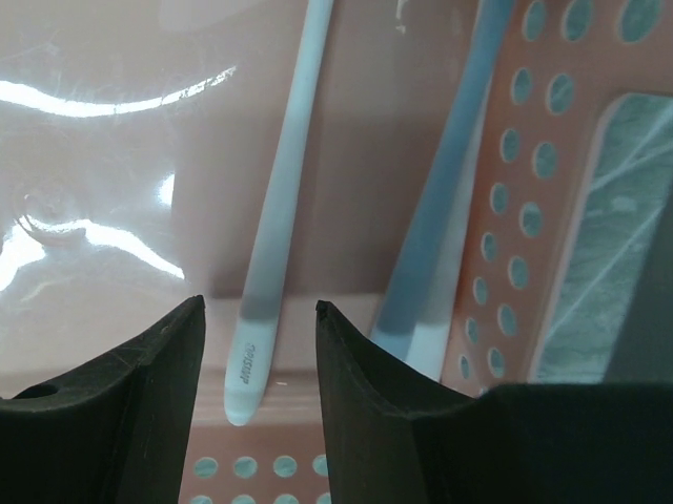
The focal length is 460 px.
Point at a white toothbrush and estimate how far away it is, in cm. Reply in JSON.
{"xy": [249, 361], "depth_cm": 16.6}
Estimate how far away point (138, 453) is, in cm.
7.4
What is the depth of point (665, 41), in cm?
7.3
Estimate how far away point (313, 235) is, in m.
0.150
